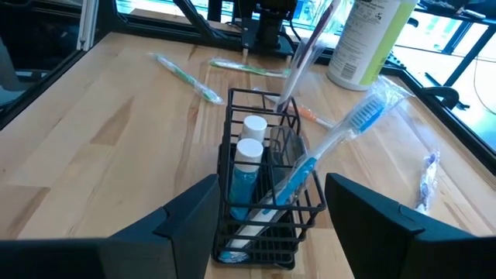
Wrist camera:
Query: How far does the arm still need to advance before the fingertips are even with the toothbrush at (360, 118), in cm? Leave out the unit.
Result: 7
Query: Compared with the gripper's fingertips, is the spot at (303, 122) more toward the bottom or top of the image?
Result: Top
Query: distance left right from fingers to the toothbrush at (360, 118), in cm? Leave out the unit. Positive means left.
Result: -6
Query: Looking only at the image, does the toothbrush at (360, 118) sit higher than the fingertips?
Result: Yes
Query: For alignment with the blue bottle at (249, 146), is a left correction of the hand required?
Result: Yes
